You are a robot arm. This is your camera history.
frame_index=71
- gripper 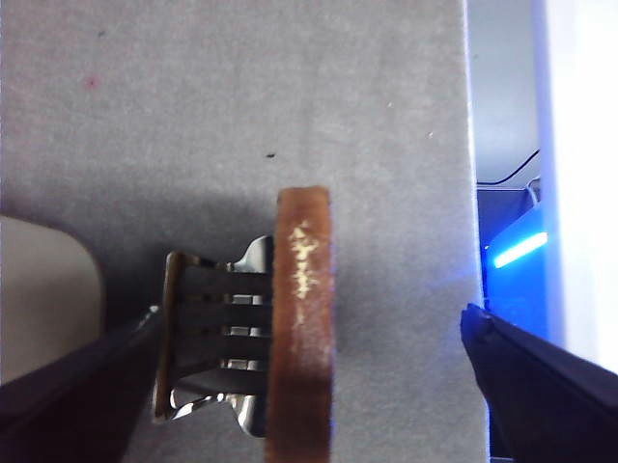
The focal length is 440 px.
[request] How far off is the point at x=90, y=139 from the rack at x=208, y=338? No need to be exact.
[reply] 6 in.
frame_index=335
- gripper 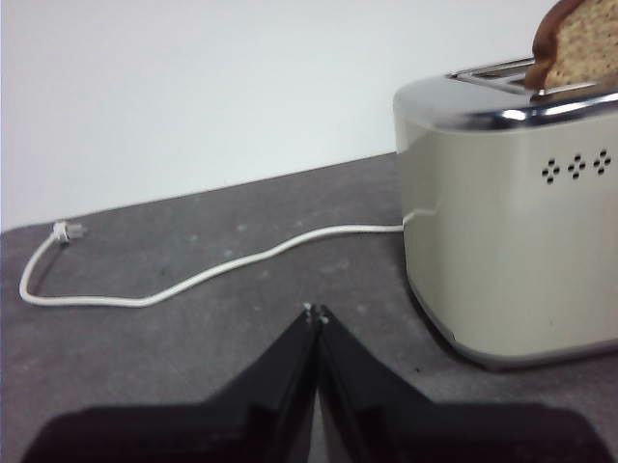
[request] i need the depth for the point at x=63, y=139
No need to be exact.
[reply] 28 in.
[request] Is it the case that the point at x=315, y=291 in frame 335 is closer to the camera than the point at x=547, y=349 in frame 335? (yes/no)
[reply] No.
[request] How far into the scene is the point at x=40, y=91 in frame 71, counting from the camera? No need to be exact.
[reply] 12 in.
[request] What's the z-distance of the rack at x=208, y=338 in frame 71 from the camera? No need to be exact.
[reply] 10 in.
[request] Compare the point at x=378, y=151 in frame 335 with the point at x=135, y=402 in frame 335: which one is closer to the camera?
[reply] The point at x=135, y=402 in frame 335.
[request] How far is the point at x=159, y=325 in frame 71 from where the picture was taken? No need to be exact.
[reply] 4 in.
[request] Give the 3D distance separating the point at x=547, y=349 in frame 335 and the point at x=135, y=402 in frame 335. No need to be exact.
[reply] 11 in.
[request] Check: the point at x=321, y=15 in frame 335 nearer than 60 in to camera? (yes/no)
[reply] Yes.
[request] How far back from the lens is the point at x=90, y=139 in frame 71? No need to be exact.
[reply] 11 in.
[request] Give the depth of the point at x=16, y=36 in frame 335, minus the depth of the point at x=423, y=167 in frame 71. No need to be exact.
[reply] 14 in.
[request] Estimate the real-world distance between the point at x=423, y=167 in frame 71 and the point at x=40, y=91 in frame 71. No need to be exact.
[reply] 10 in.
